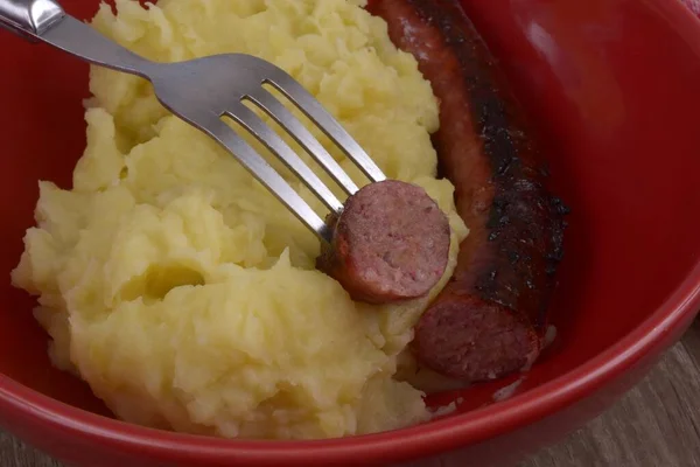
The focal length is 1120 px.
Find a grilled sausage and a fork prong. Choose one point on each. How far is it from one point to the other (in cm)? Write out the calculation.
Grilled sausage: at (387, 243), depth: about 29.0 cm
Fork prong: at (266, 175), depth: about 29.7 cm
Gap across the image: about 3.7 cm
Depth gap = 29.7 - 29.0 = 0.7 cm
Straight-line distance = sqrt(gap across the image^2 + depth gap^2) = sqrt(3.7^2 + 0.7^2) = 3.8 cm
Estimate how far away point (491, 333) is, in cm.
29.0
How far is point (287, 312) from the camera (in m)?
0.277
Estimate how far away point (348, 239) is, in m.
0.285
